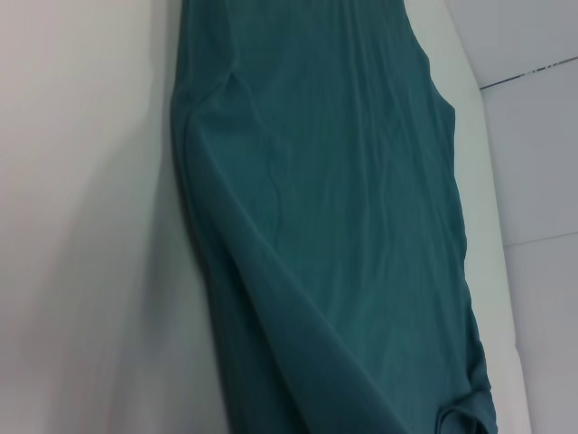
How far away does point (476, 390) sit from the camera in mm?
543

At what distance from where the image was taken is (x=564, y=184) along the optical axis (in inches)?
39.42

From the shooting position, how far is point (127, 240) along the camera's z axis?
0.20 metres

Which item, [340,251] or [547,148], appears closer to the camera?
[340,251]

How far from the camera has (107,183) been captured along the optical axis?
0.655ft

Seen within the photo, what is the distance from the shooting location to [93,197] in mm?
192

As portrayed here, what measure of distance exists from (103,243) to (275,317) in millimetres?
80

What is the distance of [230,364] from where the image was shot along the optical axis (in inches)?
9.27

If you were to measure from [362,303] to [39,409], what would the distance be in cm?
24.8

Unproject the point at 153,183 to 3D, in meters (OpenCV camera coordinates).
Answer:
(-0.052, -0.015, 0.221)

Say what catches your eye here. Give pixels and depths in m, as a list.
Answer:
- shirt (343, 235): 0.371 m

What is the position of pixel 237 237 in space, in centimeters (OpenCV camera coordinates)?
(-2.0, 0.7, 23.6)

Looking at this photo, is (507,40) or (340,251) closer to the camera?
(340,251)

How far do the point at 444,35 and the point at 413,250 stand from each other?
1.861ft

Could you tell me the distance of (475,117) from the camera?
1.04 meters

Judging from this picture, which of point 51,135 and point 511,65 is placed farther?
point 511,65

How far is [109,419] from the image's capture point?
17.8 centimetres

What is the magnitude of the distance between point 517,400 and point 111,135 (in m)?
0.78
